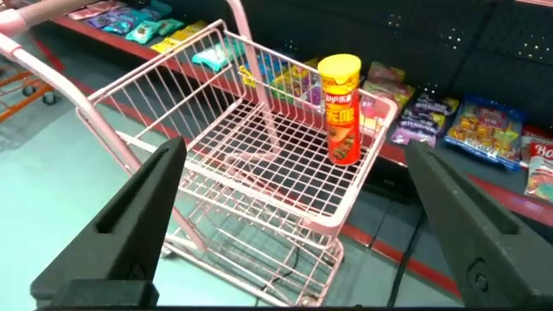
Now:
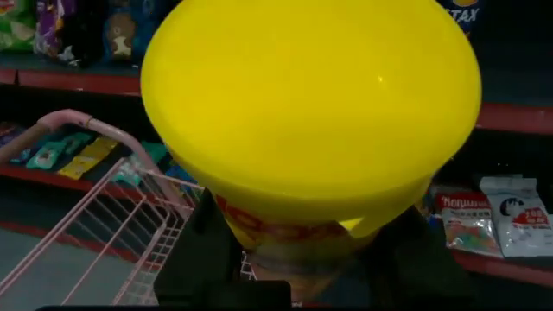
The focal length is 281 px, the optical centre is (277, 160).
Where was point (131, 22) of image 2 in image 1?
out of view
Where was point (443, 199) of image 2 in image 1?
[537, 147]
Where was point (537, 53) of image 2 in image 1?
out of view
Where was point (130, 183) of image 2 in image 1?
[212, 66]
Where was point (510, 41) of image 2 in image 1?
out of view
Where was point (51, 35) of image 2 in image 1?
out of view
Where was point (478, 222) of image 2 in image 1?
out of view
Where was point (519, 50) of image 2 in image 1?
out of view
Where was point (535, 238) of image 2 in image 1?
out of view
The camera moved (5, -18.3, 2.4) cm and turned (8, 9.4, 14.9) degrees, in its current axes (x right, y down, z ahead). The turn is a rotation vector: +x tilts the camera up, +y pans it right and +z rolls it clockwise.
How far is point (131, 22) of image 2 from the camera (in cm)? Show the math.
Match in image 1: out of view, so can't triangulate
Depth by eye ≈ 64.3 cm
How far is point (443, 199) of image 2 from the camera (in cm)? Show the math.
Match in image 1: (537, 147)
Lens distortion: small
Corrected for the turn = (537, 147) rotated by (-8, -9.4, -14.9) degrees = (455, 133)
Parallax in y = 133 - 199 = -66 px
Pixels from centre = 133 - 160 = -27 px
Depth = (focal length × move down - pixels from centre × move ahead) / parallax = (281 × (-18.3) - (-27) × 2.4) / (-66) = (-5142.3 - (-64.8)) / (-66) = -5077.5 / (-66) = 76.9 cm
